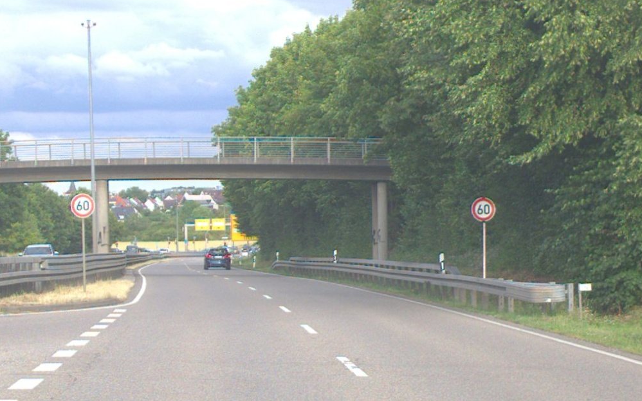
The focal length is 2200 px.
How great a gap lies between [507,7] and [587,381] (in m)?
24.8

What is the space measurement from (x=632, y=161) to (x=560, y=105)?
6.39 ft

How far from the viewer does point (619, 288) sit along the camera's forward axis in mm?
49380

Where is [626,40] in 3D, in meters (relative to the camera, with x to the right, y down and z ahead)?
(6.35, -3.29, 46.30)

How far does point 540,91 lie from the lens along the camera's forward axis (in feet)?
159

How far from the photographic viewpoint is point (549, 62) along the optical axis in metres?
48.0

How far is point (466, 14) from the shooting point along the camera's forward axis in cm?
4810

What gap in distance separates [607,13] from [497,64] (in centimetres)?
265

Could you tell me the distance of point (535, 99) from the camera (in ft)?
160

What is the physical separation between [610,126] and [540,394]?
86.6 ft

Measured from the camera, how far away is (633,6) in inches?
1817

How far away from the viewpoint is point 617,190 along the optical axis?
4822cm

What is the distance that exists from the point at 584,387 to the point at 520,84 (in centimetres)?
2535

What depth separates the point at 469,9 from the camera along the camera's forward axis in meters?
48.0

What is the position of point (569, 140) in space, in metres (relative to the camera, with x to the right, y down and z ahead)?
(5.33, -1.27, 47.54)

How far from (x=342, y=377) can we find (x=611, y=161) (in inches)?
976

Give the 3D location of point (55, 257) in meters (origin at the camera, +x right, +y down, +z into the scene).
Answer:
(-7.85, 1.66, 64.88)

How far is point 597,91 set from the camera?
4766 centimetres
